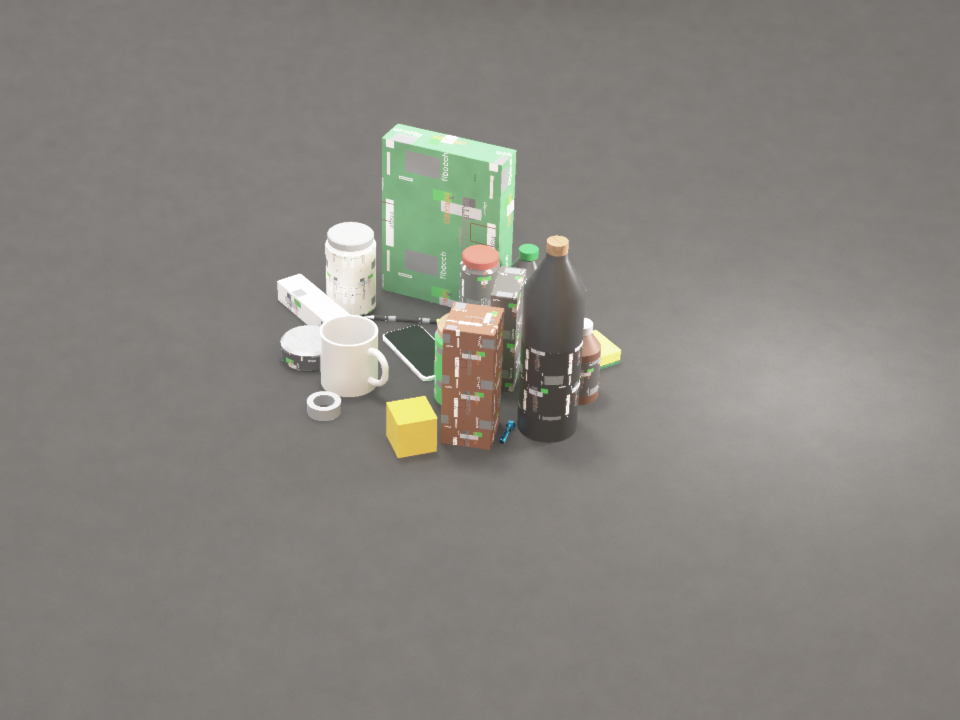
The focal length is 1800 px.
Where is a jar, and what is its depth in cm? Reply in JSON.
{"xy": [351, 267], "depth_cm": 282.8}
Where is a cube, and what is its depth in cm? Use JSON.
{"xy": [411, 427], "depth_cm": 255.4}
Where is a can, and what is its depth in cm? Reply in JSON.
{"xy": [302, 348], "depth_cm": 274.3}
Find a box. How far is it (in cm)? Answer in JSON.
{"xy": [512, 307], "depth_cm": 264.0}
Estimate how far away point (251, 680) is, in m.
2.189
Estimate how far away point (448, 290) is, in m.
2.906
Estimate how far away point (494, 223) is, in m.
2.803
